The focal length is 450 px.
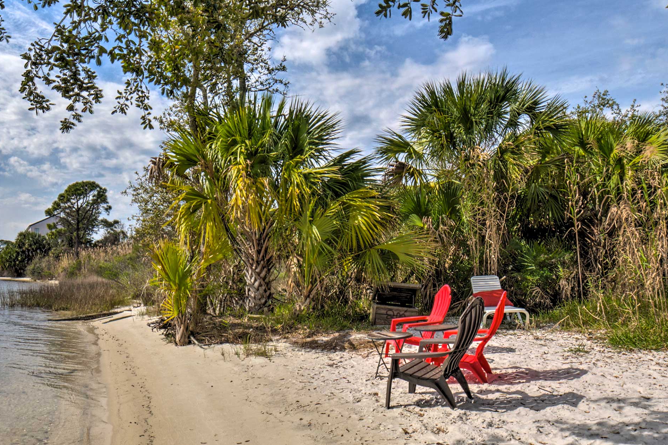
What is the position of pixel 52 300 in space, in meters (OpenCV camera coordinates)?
(-12.83, 3.52, 17.70)

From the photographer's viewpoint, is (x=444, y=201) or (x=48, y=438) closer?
(x=48, y=438)

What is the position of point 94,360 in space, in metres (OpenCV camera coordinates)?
(-4.66, 2.69, 7.60)

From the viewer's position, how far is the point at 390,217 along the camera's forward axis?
900 centimetres

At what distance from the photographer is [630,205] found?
8.20 metres

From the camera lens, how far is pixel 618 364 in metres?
5.93

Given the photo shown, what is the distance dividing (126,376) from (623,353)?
6.78 meters

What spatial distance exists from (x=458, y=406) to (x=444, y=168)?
693cm

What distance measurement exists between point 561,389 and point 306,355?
3.27 m

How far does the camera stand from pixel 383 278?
8.94 m

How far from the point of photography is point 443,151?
35.7ft

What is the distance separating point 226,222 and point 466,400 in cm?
554

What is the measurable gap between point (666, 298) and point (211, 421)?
23.5ft

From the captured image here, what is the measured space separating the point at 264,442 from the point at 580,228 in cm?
930

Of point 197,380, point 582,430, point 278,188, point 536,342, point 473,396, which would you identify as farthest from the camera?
point 278,188

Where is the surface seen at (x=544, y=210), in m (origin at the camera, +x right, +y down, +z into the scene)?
(4.18, -0.10, 10.98)

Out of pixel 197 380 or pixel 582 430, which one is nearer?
pixel 582 430

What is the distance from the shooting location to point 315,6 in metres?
15.4

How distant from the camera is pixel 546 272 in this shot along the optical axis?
1025cm

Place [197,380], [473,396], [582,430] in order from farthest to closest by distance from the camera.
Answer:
[197,380] > [473,396] > [582,430]

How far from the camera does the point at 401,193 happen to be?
10.8 meters

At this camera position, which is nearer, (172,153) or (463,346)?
(463,346)

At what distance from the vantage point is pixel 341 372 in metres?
5.91
